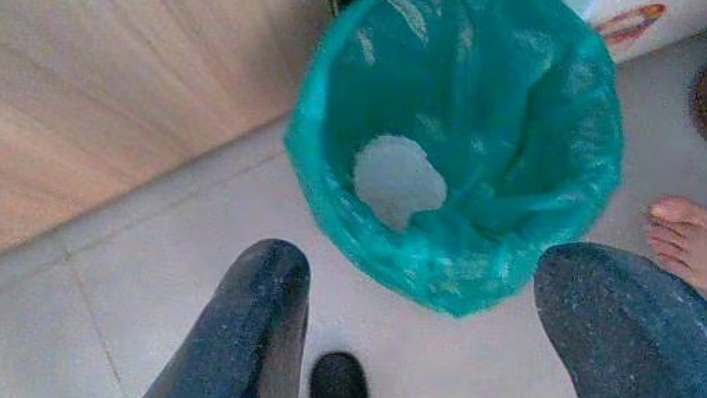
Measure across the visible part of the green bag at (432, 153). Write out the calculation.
Physical span ≈ 27.9 cm
Edge pixels: (338, 248), (573, 12)
Apparent span = √((573 − 338)² + (248 − 12)²) = 333 px
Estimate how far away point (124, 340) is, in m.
0.694
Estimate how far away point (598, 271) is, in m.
0.081
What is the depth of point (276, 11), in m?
0.488
